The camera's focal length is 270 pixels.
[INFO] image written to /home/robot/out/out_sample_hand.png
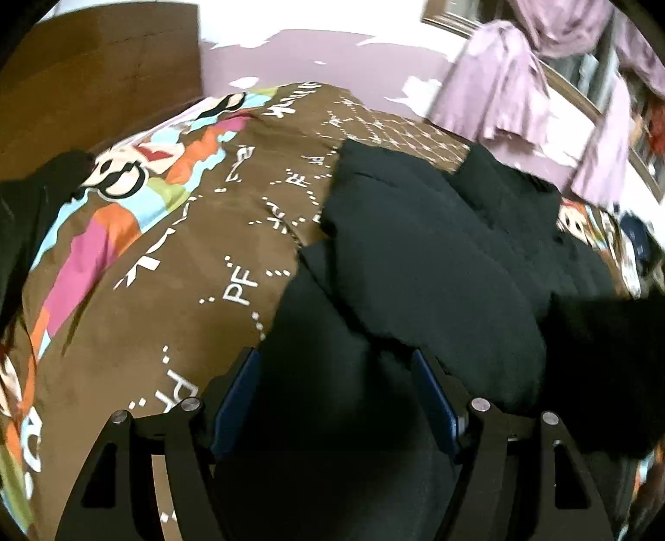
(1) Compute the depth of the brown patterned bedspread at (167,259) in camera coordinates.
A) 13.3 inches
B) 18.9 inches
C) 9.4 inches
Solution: C)
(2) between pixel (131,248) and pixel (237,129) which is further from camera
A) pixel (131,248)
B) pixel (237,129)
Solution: B)
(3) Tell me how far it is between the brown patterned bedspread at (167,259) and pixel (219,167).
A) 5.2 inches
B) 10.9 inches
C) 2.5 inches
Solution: B)
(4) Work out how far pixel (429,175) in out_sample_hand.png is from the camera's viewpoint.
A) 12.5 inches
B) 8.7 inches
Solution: A)
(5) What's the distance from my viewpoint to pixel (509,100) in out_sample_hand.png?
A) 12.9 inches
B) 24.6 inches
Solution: B)
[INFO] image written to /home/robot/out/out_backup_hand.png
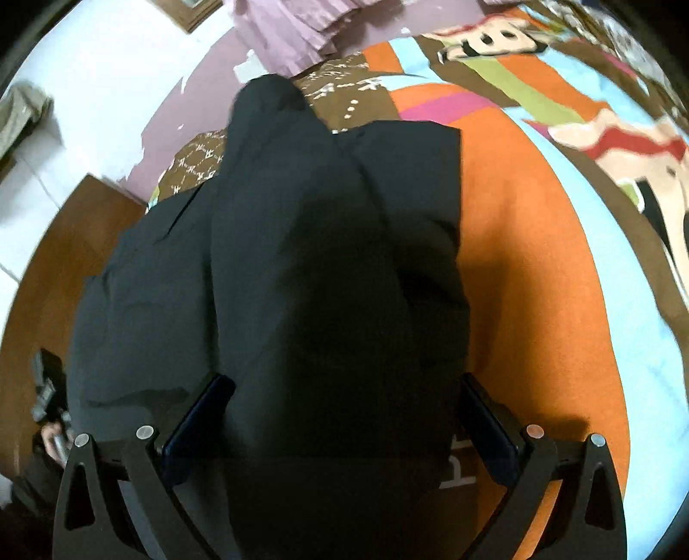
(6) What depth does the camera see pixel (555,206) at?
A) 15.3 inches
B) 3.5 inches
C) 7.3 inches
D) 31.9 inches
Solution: B)
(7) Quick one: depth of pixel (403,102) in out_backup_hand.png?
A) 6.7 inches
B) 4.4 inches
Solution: A)
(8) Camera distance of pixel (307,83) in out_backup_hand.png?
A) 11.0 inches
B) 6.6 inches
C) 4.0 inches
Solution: A)
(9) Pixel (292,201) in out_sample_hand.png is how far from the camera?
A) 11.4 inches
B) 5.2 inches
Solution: A)
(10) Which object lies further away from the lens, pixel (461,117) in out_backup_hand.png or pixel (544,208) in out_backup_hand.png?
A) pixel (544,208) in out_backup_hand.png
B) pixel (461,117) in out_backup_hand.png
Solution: B)
